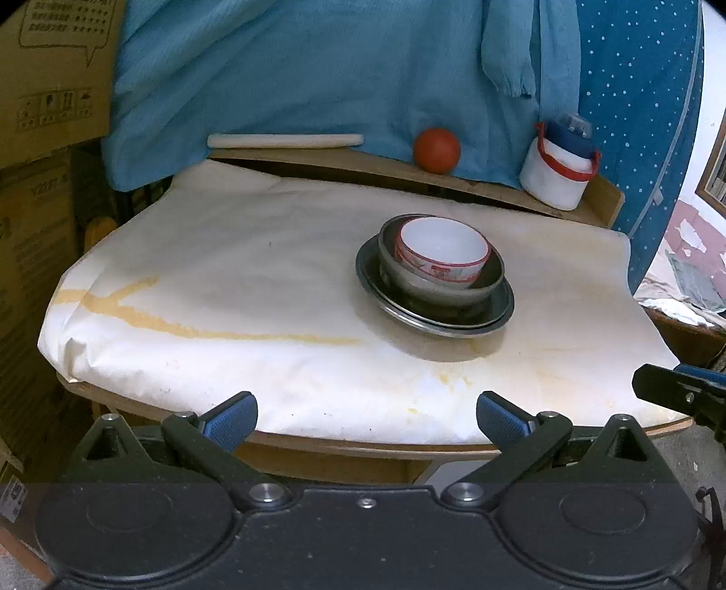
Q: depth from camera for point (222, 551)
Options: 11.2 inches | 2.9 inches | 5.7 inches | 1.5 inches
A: 1.5 inches
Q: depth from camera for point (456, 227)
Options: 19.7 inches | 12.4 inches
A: 12.4 inches
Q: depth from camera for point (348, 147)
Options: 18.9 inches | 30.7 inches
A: 18.9 inches
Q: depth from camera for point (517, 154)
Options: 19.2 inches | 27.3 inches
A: 19.2 inches
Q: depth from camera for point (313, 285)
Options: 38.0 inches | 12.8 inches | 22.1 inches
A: 12.8 inches
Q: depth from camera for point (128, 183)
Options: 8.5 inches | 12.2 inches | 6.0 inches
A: 12.2 inches
